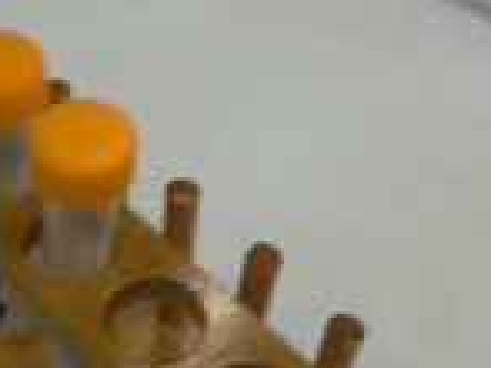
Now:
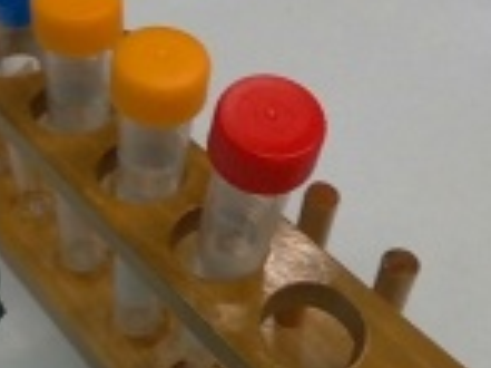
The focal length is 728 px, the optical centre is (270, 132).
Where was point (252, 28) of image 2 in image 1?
[195, 61]
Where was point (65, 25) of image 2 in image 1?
out of view
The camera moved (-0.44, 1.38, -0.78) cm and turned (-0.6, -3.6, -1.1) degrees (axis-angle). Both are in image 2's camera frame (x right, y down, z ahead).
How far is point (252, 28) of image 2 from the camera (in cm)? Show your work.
Same point in image 1: (195, 61)
Lens distortion: small
Corrected for the turn = (195, 61) rotated by (0.6, 3.6, 1.1) degrees = (242, 53)
Parallax in y = 53 - 28 = 25 px
Pixels from centre = 53 - 132 = -79 px
Depth = (focal length * move down - pixels from centre * move ahead) / parallax = (728 * 1.38 - (-79) * (-0.78)) / 25 = (1004.64 - 61.62) / 25 = 943.02 / 25 = 37.7 cm
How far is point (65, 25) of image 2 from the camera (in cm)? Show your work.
Same point in image 1: out of view, so can't triangulate
Depth by eye: about 16.2 cm
